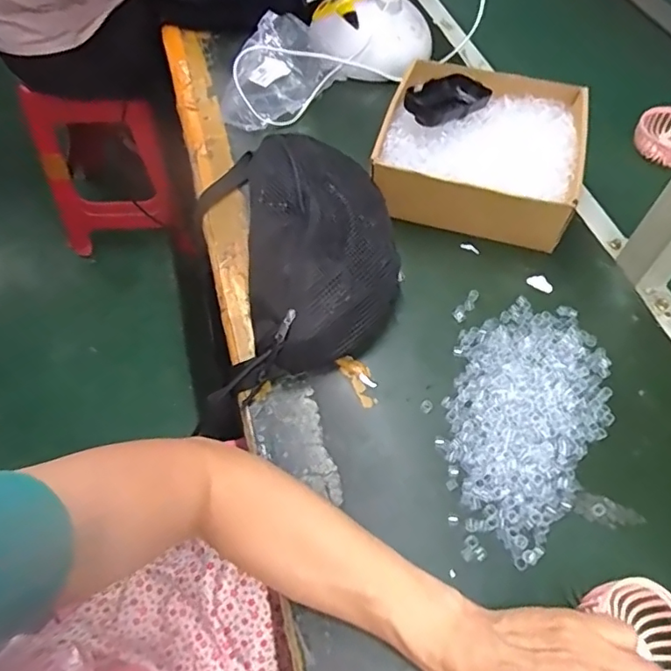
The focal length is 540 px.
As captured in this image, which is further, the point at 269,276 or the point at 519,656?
the point at 269,276

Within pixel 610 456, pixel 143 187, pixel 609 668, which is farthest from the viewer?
pixel 143 187

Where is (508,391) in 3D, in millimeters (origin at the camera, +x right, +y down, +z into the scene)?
(148, 47, 463)

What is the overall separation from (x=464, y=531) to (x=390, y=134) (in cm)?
39.3

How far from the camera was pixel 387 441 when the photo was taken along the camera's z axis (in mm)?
452

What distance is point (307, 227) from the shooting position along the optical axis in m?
0.487

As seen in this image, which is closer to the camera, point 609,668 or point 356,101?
point 609,668

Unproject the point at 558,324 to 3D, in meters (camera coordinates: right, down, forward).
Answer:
(0.210, -0.010, 0.511)

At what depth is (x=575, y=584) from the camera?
1.295 feet

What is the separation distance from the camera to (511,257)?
0.566 meters

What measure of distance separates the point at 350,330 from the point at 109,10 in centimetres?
95.1

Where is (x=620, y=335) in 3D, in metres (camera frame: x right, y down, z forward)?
(0.272, 0.000, 0.518)

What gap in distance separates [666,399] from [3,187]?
1.687 m

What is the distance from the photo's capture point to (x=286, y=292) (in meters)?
0.467

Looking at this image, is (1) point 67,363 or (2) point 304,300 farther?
(1) point 67,363

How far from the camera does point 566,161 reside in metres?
0.548

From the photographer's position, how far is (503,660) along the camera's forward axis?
1.046 ft

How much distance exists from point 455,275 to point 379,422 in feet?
0.608

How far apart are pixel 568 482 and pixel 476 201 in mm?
280

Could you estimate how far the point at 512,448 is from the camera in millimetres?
437

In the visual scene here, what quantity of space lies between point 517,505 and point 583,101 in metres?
0.454

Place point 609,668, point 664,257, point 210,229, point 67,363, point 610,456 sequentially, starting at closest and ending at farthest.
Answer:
point 609,668 → point 610,456 → point 664,257 → point 210,229 → point 67,363

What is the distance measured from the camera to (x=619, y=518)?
420mm
